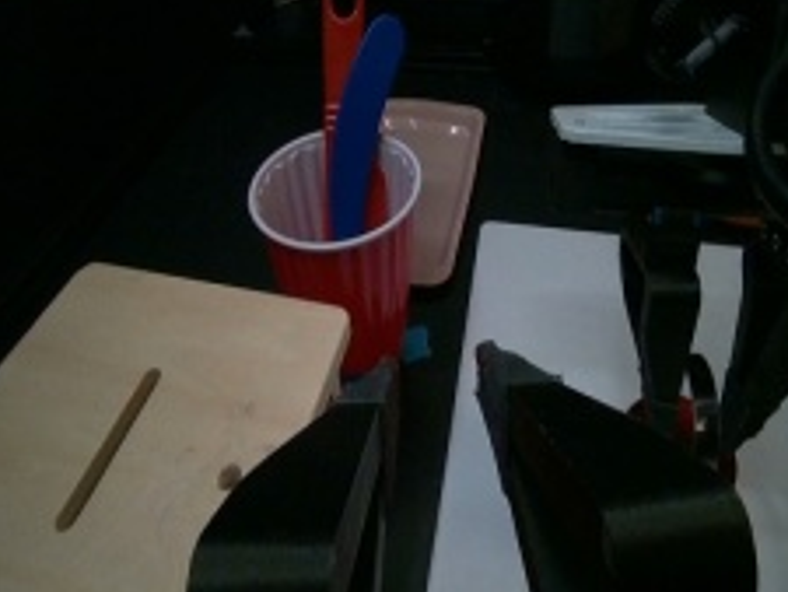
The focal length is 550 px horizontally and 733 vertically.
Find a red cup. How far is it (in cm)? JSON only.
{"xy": [369, 274], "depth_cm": 28.7}
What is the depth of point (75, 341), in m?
0.241
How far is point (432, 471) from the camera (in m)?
0.317
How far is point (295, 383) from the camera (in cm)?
22.2
